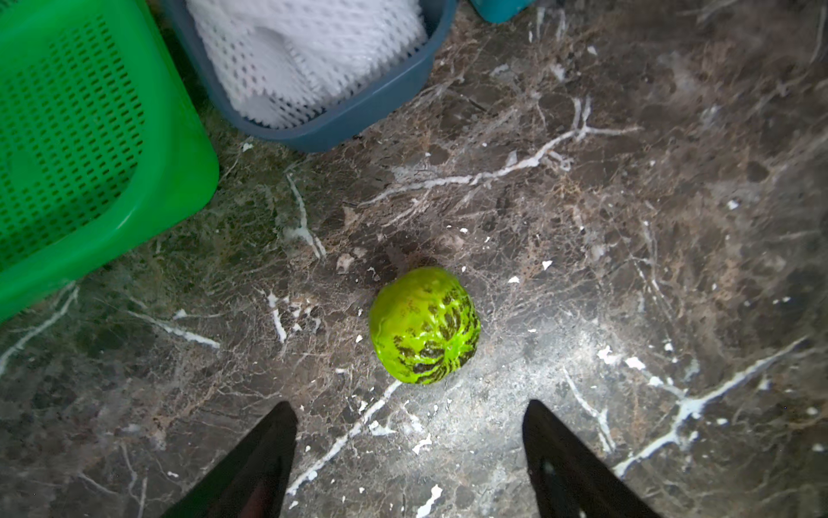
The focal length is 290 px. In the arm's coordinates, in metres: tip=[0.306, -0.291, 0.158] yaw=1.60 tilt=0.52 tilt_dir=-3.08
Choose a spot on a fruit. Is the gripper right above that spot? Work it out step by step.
Fruit: at (424, 320)
Going straight down, the gripper lands at: (409, 353)
Gap right in the picture: about 0.008 m
Gap up in the picture: about 0.018 m
Picture right, in the arm's axes = (cos(yaw), sin(yaw)) = (cos(1.60), sin(1.60)) = (-0.029, 1.000)
Picture up, in the arm's axes = (-sin(yaw), cos(yaw)) = (-1.000, -0.029)
Move = gap right * picture right + gap up * picture up = 0.008 * (-0.029, 1.000) + 0.018 * (-1.000, -0.029) = (-0.018, 0.007) m
Target = tip + move = (0.306, -0.291) + (-0.018, 0.007) = (0.288, -0.284) m
Length of the move = sqrt((-0.018)^2 + 0.007^2) = 0.019 m
Lined up (within 0.02 m)? 0.019 < 0.02, so yes
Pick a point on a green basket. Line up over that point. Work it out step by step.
Green basket: at (110, 164)
Going straight down, the gripper lands at: (409, 353)
Gap right in the picture: about -0.246 m
Gap up in the picture: about 0.126 m
Picture right, in the arm's axes = (cos(yaw), sin(yaw)) = (cos(1.60), sin(1.60)) = (-0.029, 1.000)
Picture up, in the arm's axes = (-sin(yaw), cos(yaw)) = (-1.000, -0.029)
Move = gap right * picture right + gap up * picture up = -0.246 * (-0.029, 1.000) + 0.126 * (-1.000, -0.029) = (-0.119, -0.250) m
Target = tip + move = (0.306, -0.291) + (-0.119, -0.250) = (0.187, -0.541) m
Length of the move = sqrt((-0.119)^2 + (-0.250)^2) = 0.277 m
Lined up already (within 0.02 m)? 0.277 >= 0.02, so no
